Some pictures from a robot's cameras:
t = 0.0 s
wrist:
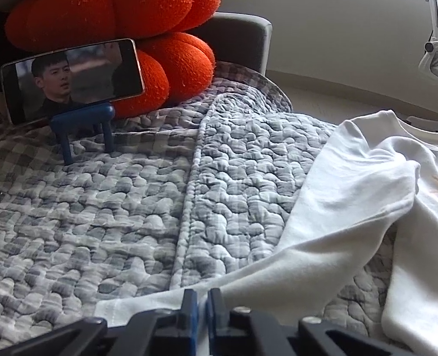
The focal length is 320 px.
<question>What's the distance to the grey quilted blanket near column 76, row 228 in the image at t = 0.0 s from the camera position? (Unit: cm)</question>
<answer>Approx. 25.9 centimeters.</answer>
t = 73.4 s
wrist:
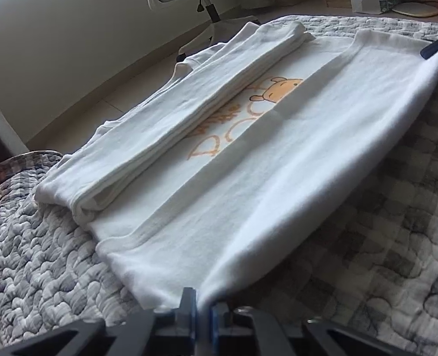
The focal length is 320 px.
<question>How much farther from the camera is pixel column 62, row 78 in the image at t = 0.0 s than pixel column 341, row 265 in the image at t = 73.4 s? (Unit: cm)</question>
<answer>17.3 centimeters.</answer>
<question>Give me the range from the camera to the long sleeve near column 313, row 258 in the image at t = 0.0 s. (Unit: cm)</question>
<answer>Approx. 17.8 centimeters.</answer>
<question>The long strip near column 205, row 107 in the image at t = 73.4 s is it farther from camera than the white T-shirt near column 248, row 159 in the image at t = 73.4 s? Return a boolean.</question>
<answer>True</answer>
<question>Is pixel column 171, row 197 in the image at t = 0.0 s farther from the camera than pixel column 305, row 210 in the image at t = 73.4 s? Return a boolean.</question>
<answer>True</answer>
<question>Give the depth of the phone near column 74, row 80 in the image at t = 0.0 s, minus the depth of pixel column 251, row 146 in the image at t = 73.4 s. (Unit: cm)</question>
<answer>8.9 centimeters.</answer>
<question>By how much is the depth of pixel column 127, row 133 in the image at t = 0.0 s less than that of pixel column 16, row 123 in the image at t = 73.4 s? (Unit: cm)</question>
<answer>142.2 centimeters.</answer>
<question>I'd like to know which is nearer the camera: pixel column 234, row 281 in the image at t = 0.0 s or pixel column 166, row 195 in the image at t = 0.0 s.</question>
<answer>Pixel column 234, row 281 in the image at t = 0.0 s.</answer>
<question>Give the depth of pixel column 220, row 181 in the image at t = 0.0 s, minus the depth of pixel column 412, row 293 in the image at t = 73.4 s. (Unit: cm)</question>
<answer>17.3 centimeters.</answer>
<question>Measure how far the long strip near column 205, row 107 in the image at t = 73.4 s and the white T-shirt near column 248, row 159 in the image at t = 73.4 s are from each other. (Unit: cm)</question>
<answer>Approx. 9.9 centimeters.</answer>
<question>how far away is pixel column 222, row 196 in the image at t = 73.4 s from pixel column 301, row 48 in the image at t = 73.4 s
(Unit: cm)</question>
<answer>Approx. 25.3 centimeters.</answer>
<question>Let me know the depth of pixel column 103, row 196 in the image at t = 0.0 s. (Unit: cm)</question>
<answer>Approx. 29.9 centimeters.</answer>
